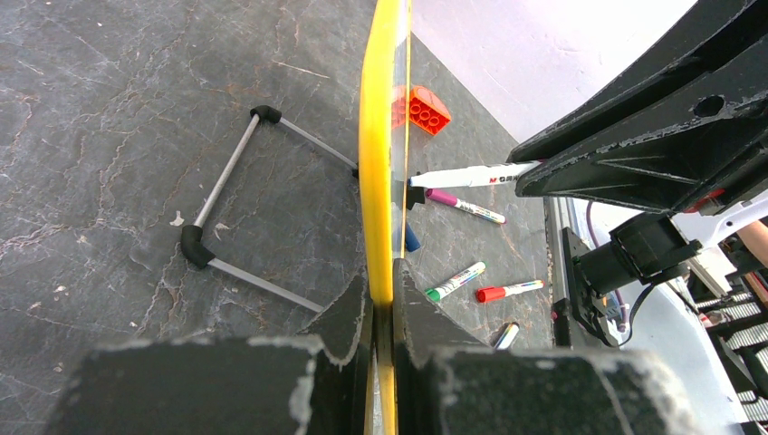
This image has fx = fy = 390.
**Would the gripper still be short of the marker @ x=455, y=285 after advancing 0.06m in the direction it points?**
Yes.

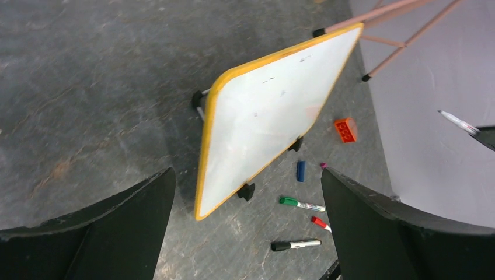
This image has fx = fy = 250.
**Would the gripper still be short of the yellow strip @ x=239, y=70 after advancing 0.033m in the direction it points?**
Yes.

